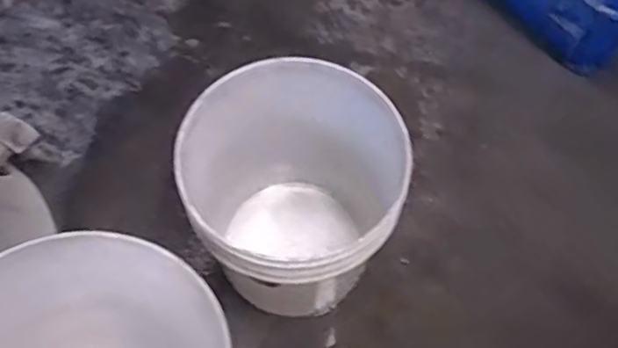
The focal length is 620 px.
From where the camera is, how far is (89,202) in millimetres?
1175

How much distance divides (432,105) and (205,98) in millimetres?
583

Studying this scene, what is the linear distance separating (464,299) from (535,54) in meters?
0.742

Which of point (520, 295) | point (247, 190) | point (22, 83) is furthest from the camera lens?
point (22, 83)

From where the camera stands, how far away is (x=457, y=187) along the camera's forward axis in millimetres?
1197

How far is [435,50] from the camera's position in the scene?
4.659ft

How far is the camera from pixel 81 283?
2.610 ft

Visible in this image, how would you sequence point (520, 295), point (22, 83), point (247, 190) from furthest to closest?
point (22, 83)
point (247, 190)
point (520, 295)

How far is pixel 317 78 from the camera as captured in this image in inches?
36.27

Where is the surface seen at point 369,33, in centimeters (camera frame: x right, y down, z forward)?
(13.6, -31.6, 139.6)

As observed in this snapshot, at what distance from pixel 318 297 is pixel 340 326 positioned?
0.209ft

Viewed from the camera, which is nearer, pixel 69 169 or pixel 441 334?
pixel 441 334

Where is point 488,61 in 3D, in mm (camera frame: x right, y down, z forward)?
(423, -264, 1458)

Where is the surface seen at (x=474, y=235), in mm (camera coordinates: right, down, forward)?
(304, 114, 1138)

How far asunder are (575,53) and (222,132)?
0.805 m

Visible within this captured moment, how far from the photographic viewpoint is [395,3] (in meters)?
1.431

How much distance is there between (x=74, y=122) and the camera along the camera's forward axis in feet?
4.248

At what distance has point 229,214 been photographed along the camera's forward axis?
3.906 ft

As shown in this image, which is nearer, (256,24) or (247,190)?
(247,190)

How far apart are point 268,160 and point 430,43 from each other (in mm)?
542

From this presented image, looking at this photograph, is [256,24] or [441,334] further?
[256,24]

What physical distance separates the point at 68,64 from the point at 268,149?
0.561 metres

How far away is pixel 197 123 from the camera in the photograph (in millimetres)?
944
